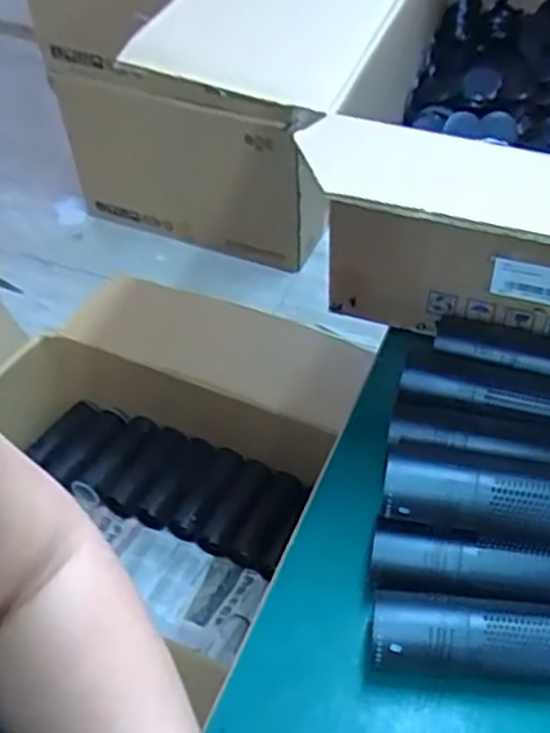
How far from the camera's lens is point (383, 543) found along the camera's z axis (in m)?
0.552

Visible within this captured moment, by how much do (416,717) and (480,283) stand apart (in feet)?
1.264

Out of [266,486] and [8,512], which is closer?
[8,512]

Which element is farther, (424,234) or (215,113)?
(215,113)

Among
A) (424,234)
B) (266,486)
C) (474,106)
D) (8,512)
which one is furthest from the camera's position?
(266,486)

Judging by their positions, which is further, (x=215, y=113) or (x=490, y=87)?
(x=215, y=113)

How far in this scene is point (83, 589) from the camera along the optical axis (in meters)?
0.315

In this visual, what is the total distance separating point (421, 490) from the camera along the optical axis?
0.537 meters

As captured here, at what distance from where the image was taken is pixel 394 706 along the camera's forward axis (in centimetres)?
51.7

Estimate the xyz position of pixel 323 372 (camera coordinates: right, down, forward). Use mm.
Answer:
(78, 11, 1200)

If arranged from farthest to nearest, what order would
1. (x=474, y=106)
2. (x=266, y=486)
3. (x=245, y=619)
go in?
(x=266, y=486), (x=245, y=619), (x=474, y=106)

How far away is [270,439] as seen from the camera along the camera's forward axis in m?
1.222

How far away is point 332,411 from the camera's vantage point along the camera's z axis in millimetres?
1158

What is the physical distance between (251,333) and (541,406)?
2.266 feet

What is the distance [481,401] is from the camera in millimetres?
653

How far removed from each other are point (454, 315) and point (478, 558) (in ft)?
0.909

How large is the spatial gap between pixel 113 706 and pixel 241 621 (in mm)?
858

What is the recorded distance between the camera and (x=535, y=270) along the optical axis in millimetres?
670

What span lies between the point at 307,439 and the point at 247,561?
213mm

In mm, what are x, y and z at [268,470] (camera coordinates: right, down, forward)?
(-10, 173, 1261)

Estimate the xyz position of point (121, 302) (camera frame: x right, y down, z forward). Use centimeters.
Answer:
(-25.1, -10.4, 131.8)

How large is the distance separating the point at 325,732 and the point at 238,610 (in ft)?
2.103

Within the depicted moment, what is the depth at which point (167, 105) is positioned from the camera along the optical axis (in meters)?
1.878
